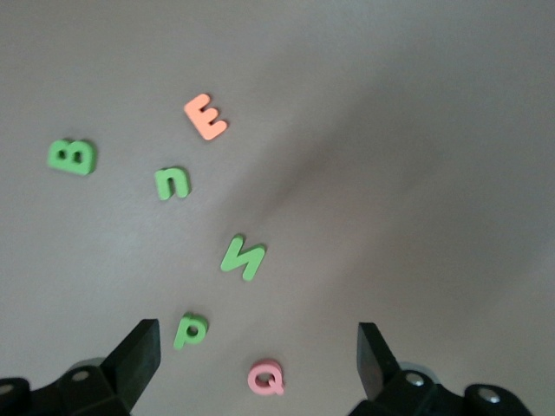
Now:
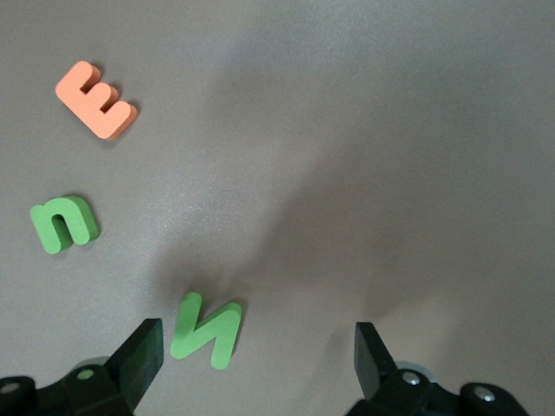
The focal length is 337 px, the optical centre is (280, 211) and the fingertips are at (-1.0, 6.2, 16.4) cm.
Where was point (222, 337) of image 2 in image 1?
[252, 262]
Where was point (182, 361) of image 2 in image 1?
[227, 273]
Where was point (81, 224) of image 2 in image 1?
[183, 185]
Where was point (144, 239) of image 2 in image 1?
[216, 198]
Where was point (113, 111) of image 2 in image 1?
[216, 125]
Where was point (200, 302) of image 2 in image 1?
[243, 241]
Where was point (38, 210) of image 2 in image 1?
[160, 173]
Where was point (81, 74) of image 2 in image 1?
[201, 101]
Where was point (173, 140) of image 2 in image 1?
[244, 145]
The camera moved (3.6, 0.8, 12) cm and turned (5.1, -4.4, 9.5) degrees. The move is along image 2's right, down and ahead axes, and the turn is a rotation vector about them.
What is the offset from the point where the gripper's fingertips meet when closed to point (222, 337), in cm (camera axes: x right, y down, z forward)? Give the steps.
Match in image 1: (252, 262)
Lens distortion: small
Without the rotation = (252, 262) rotated by (-5.1, 4.4, -9.5) degrees = (289, 295)
Shift in x = 289 - 222 = 67 px
Pixels from centre = 289 - 280 = 9 px
Depth = (focal length · move right - pixels from centre · move ahead) / shift = (337 · 3.6 - 9 · 12) / 67 = (1213.2 - 108) / 67 = 1105.2 / 67 = 16.5 cm
Right of the camera = (x - centre x) · depth / focal length = (222 - 280) · 16.5 / 337 = -2.8 cm
Down from the camera = (y - centre y) · depth / focal length = (337 - 211) · 16.5 / 337 = 6.2 cm
From the fingertips = (right, down, depth) - fingertips = (-2.8, 6.2, 16.5) - (-1.0, 6.2, 16.4) = (-1.8, 0.0, 0.1) cm
Between the fingers? yes
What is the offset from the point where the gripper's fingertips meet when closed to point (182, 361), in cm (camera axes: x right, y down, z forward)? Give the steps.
Match in image 1: (227, 273)
Lens distortion: small
Without the rotation = (227, 273) rotated by (-5.1, 4.4, -9.5) degrees = (266, 310)
Shift in x = 266 - 182 = 84 px
Pixels from centre = 266 - 280 = -14 px
Depth = (focal length · move right - pixels from centre · move ahead) / shift = (337 · 3.6 - (-14) · 12) / 84 = (1213.2 - (-168)) / 84 = 1381.2 / 84 = 16.4 cm
Right of the camera = (x - centre x) · depth / focal length = (182 - 280) · 16.4 / 337 = -4.8 cm
Down from the camera = (y - centre y) · depth / focal length = (361 - 211) · 16.4 / 337 = 7.3 cm
From the fingertips = (right, down, depth) - fingertips = (-4.8, 7.3, 16.4) - (-1.0, 6.2, 16.4) = (-3.8, 1.1, 0.0) cm
Between the fingers? maybe
